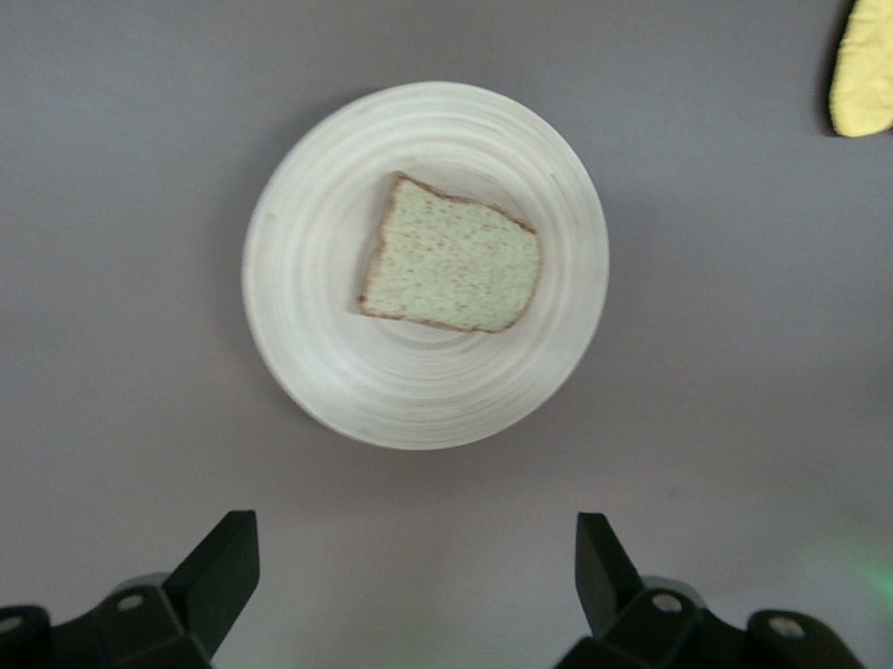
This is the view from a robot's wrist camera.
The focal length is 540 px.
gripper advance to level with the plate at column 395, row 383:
32.1cm
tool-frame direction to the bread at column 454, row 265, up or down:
up
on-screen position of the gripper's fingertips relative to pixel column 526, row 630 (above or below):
above
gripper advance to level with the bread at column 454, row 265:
29.6cm
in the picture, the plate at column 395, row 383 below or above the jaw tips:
above
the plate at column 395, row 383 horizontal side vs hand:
left
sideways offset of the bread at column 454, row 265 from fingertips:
right 1.2cm
